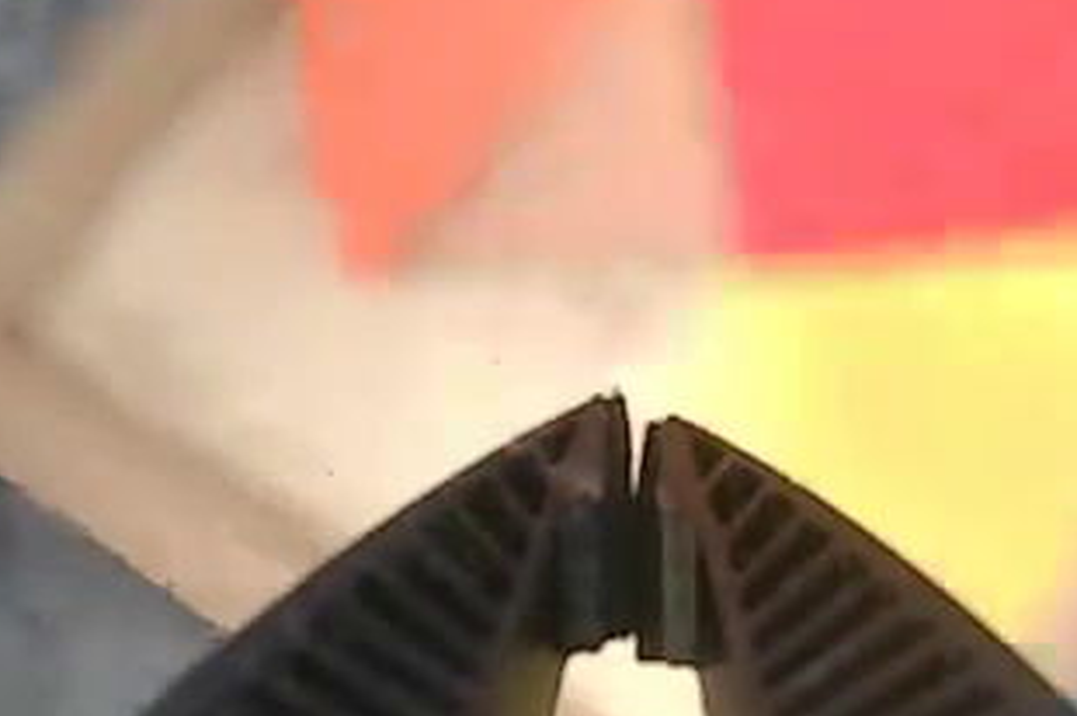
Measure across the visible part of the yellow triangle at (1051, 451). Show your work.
Actual size ~ 3.6 cm
Opposite edges: (1027, 244), (1066, 576)
Size in the image = sqrt((1066 - 1027)**2 + (576 - 244)**2) = 334 px
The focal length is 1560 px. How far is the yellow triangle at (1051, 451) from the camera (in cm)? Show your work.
Depth = focal length * actual size / size in the image = 1560 * 3.6 / 334 = 16.8 cm
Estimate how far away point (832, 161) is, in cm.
15.4
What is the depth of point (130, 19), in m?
0.152
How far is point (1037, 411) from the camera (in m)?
0.160
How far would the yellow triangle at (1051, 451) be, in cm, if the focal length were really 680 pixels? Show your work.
Depth = focal length * actual size / size in the image = 680 * 3.6 / 334 = 7.3 cm
